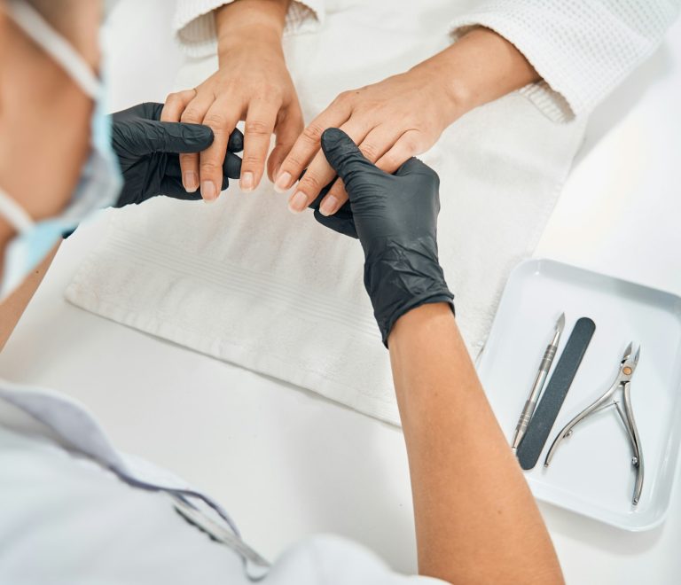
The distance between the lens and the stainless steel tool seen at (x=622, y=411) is 73.5 centimetres.
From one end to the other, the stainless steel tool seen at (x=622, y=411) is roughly 12.0 centimetres.
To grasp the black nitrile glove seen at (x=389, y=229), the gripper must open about 7.9 centimetres.
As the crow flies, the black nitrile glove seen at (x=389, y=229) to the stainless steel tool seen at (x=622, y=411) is 22.4 centimetres.
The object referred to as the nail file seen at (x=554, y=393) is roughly 12.6 centimetres long.
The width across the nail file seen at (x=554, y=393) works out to 1.5 centimetres.
